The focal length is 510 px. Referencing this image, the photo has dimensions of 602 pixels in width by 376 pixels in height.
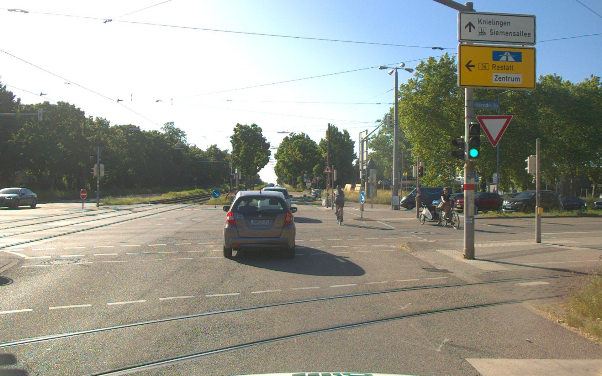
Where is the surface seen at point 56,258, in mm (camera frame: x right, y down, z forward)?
(-5754, 1609, 11704)

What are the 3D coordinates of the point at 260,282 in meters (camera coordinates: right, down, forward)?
(-0.81, 1.63, 8.88)

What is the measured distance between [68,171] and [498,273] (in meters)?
80.6

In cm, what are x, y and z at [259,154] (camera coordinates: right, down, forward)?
(-612, -376, 6614)

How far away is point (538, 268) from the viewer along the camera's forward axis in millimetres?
10986

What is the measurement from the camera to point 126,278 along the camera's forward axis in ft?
30.0

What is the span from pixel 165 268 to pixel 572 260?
9.55 metres

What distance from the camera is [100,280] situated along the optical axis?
8.96 m

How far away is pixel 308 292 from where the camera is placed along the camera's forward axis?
8095 millimetres

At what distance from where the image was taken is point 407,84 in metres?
60.9

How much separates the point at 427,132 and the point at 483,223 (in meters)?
35.5

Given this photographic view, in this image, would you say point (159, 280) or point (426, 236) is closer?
point (159, 280)

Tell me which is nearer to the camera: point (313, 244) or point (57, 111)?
point (313, 244)

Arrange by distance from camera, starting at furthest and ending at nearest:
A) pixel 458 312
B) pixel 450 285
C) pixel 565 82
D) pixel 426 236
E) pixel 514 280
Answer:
1. pixel 565 82
2. pixel 426 236
3. pixel 514 280
4. pixel 450 285
5. pixel 458 312

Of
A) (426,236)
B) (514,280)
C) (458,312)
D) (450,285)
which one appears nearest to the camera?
(458,312)

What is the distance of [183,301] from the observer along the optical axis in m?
7.31

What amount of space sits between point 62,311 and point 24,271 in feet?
12.8

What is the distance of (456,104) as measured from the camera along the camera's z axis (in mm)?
60298

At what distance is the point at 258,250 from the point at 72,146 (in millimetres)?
63239

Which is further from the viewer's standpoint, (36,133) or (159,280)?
(36,133)

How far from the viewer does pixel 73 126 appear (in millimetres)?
68433

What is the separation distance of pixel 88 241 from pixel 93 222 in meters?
8.81

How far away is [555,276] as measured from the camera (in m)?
10.0
